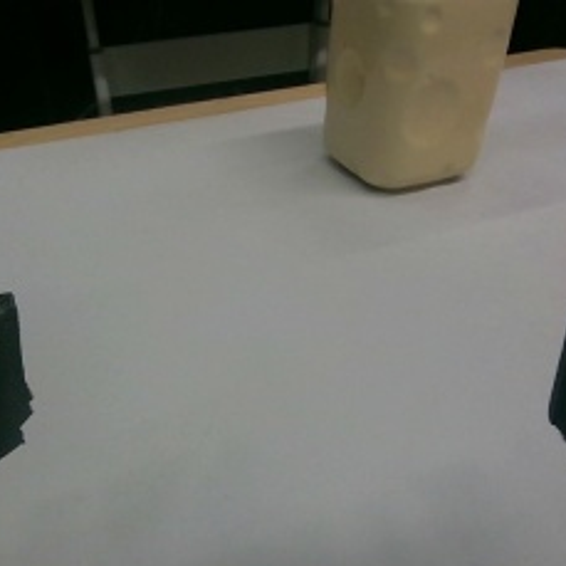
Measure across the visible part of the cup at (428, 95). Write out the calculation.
Actual size ≈ 9.7 cm
Opposite edges: (327, 95), (493, 95)
Size in pixels = 493 - 327 = 166 px
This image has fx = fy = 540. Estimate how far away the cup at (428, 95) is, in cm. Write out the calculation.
Depth = focal length · actual size / size in pixels = 540 · 9.7 / 166 = 31.6 cm
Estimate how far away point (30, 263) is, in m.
0.278
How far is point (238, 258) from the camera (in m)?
0.278
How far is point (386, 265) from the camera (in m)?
0.272
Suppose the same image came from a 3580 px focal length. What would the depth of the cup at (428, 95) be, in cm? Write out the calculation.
Depth = focal length · actual size / size in pixels = 3580 · 9.7 / 166 = 209.2 cm
